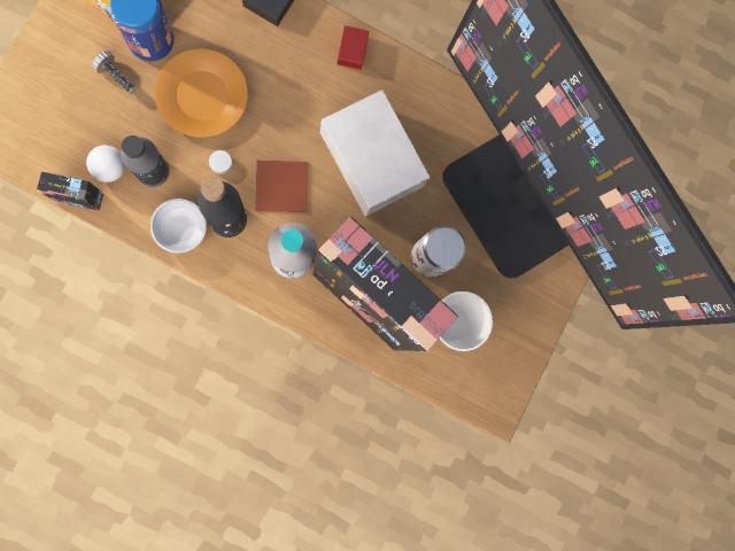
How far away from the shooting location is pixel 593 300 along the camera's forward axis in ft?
6.169

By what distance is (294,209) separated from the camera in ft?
3.823

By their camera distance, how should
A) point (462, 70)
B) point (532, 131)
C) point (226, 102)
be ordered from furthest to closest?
point (226, 102)
point (462, 70)
point (532, 131)

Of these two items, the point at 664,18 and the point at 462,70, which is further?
the point at 664,18

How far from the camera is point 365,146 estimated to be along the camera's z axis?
3.672 feet

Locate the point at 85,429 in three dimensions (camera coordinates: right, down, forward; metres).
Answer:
(-0.677, 0.371, 1.720)

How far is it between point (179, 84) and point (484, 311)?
0.612 metres

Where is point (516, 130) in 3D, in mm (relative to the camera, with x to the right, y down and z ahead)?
(215, -210, 1036)

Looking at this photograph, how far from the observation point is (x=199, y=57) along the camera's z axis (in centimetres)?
116.6

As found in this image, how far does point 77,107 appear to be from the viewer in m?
1.151

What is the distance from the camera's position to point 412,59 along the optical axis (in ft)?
3.988

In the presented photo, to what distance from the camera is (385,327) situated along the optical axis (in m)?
0.997

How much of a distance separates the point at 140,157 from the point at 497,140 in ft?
1.889

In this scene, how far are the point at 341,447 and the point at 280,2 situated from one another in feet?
3.490

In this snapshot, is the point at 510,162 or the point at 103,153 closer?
the point at 103,153

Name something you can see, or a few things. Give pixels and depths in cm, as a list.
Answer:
- monitor (574, 173): 95.0 cm
- bowl (178, 225): 114.4 cm
- cap (221, 162): 115.0 cm
- bottle (292, 250): 97.5 cm

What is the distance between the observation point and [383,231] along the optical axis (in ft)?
3.873

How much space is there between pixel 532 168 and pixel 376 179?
237mm
